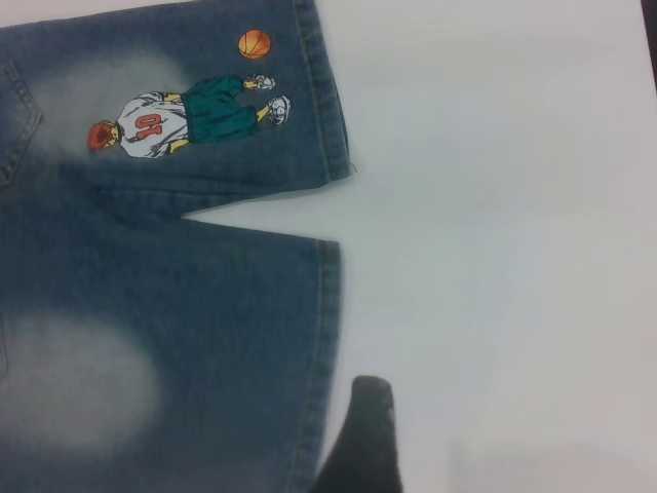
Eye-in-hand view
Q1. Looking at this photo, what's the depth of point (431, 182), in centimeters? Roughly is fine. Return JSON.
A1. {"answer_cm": 48}

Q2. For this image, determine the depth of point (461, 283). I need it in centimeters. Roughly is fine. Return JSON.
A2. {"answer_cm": 45}

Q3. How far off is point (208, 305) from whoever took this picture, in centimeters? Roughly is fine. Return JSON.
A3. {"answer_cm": 47}

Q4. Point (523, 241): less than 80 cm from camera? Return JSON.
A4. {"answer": true}

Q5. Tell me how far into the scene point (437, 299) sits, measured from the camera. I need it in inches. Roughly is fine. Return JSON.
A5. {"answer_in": 18}

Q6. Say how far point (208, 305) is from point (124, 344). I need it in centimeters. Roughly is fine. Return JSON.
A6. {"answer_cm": 7}

